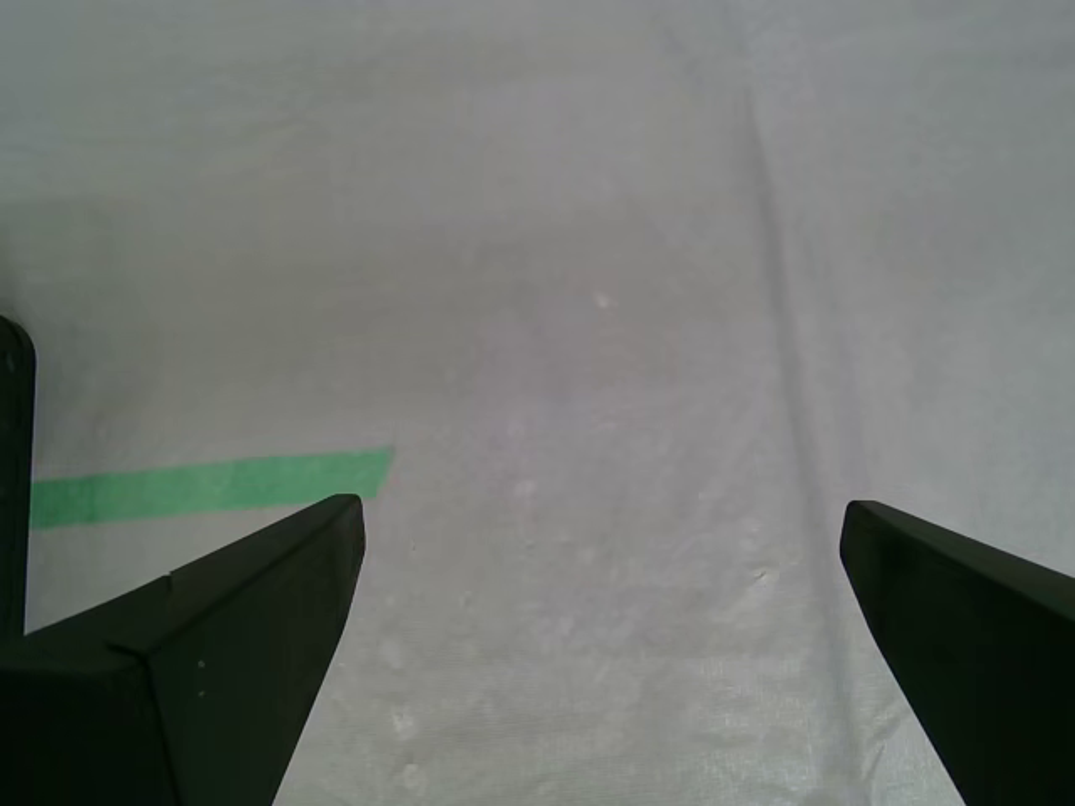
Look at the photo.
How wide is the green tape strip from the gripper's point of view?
18mm
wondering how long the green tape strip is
142mm
